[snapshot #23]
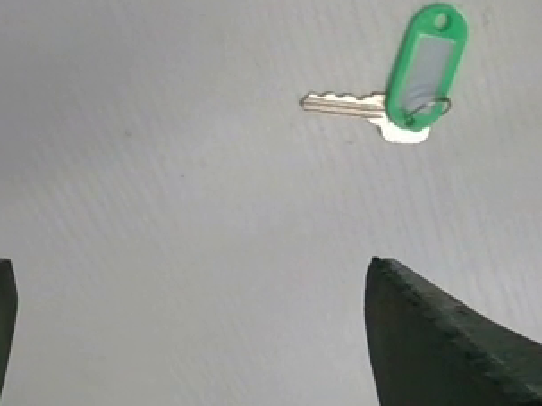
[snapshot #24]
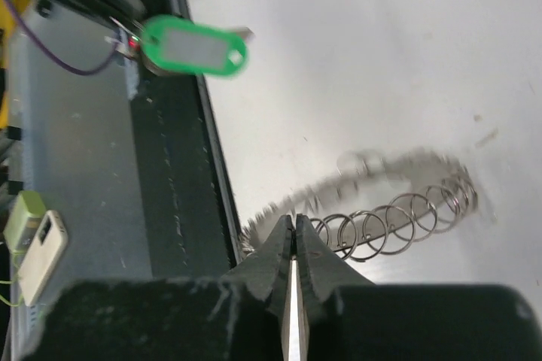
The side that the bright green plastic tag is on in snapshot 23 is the right.
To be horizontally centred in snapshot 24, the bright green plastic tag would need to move right.
